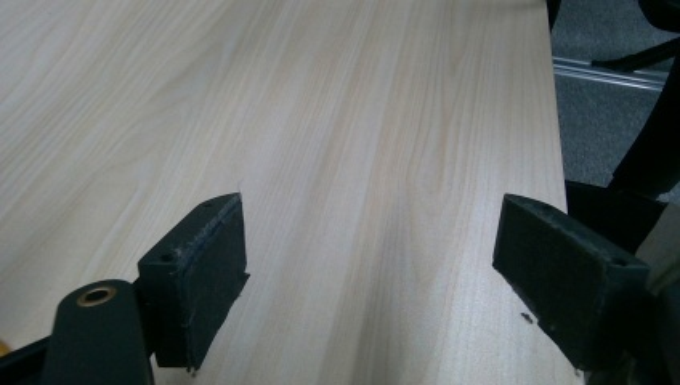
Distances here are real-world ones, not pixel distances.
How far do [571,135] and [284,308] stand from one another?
1181 mm

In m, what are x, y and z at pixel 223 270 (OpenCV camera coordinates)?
(-0.028, 0.019, 0.084)

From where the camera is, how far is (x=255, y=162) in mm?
201

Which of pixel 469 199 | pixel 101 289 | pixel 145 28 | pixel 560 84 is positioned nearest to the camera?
pixel 101 289

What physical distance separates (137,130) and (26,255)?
87 millimetres

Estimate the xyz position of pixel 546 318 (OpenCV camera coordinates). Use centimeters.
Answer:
(4.8, 2.9, 8.1)

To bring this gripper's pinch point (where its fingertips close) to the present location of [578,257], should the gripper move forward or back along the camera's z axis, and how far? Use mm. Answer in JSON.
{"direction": "back", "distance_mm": 42}

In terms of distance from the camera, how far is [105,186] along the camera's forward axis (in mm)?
193

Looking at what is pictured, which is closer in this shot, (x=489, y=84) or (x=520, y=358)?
(x=520, y=358)

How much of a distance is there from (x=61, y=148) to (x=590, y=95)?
1.396 meters

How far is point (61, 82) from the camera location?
23.8 cm

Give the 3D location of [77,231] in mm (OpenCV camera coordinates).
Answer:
(-136, 20, 179)

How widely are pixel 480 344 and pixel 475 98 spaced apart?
0.495 feet

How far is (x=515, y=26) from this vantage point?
26.5cm

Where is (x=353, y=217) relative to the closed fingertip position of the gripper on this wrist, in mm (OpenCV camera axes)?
(-3, 5, 69)

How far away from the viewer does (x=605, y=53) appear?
125.4 centimetres

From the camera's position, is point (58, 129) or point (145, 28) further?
point (145, 28)

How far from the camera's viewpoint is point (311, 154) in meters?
0.204

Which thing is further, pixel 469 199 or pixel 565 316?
pixel 469 199

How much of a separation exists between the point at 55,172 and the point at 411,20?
0.861 ft

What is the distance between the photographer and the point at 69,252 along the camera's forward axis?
0.174 meters

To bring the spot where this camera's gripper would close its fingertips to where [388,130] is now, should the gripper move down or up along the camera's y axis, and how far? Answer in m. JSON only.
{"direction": "up", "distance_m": 0.045}

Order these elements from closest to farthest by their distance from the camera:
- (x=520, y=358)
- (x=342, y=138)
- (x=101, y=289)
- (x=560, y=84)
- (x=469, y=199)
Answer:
(x=101, y=289)
(x=520, y=358)
(x=469, y=199)
(x=342, y=138)
(x=560, y=84)

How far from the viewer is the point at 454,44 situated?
0.255m

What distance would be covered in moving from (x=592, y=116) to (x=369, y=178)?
121.6 cm

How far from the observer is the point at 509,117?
218 millimetres

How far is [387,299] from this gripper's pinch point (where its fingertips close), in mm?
64
